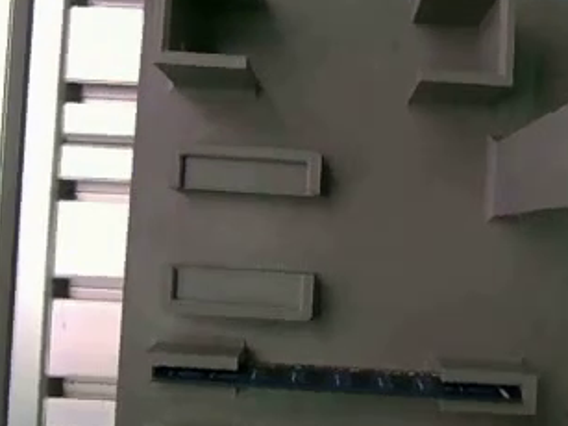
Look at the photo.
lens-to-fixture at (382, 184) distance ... 28.9 centimeters
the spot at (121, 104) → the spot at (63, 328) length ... 9.3 centimeters
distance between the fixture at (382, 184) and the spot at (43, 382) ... 15.7 centimeters
